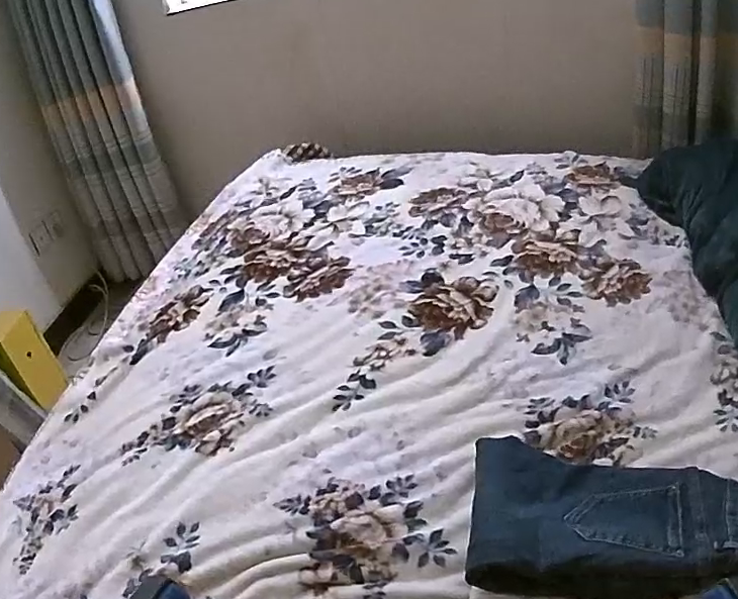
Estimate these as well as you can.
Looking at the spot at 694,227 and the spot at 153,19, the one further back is the spot at 153,19.
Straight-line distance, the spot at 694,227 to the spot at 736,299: 23.9 cm.
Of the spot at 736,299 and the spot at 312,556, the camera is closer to the spot at 312,556.
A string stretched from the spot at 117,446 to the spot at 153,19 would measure 139.2 cm.
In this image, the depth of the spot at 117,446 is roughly 90.0 cm.
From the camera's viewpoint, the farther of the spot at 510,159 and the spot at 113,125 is the spot at 113,125.
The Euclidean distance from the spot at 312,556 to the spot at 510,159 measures 104.4 cm.
